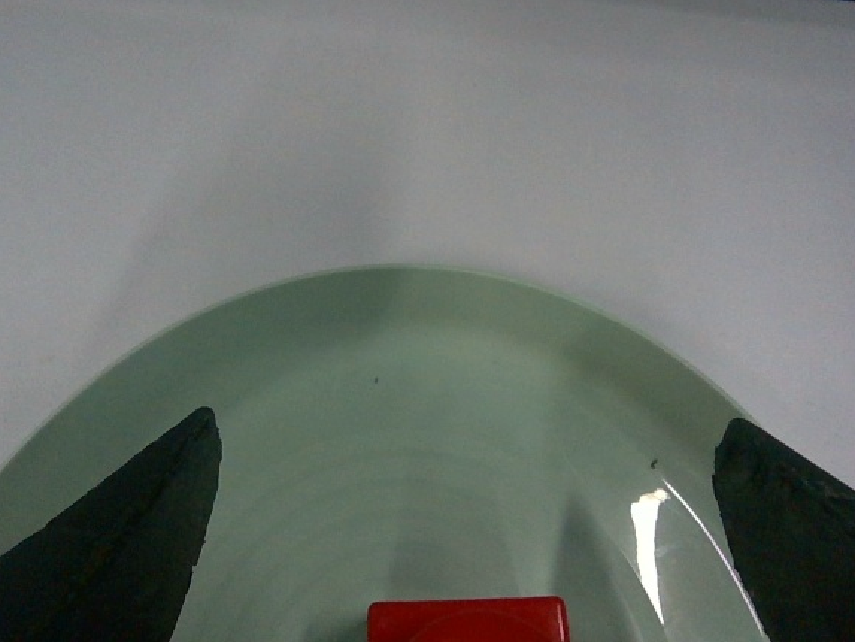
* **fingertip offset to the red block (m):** 0.007 to the right, 0.027 down, 0.017 back
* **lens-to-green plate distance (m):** 0.141
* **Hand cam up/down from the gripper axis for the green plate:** down
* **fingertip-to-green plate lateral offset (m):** 0.002 to the left
